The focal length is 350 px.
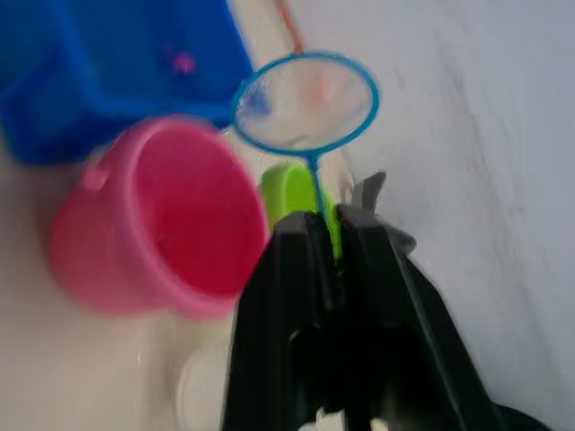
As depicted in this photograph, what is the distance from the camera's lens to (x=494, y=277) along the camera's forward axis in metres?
0.712

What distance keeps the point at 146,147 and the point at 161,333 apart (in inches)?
5.72

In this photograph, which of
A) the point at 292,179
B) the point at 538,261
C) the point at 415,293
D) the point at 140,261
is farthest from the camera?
the point at 538,261

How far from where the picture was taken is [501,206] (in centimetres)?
67.2

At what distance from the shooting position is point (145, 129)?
16.9cm

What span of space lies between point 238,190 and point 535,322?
2.505 feet

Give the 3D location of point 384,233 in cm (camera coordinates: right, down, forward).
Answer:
(2.0, 0.4, 7.0)

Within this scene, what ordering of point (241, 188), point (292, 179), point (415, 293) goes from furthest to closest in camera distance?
point (292, 179)
point (241, 188)
point (415, 293)

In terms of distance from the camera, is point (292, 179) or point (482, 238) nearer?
point (292, 179)

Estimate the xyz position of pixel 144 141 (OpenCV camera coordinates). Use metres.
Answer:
(-0.068, -0.034, 0.165)

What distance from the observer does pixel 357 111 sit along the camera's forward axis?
0.161 metres

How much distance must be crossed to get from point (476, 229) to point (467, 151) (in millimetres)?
158

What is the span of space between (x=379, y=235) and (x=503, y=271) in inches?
30.30

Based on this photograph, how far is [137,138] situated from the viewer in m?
0.164

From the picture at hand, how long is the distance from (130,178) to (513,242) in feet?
2.439

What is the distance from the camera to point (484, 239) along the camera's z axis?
698mm

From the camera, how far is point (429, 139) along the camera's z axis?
2.296 feet

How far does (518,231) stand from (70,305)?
0.746 meters

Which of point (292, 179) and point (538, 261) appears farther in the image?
point (538, 261)

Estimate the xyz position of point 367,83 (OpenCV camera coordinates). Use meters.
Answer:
(0.038, -0.062, 0.168)

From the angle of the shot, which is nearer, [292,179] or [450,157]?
[292,179]

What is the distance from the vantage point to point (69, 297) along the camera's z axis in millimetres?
209

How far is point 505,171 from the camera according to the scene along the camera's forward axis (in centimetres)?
65.2
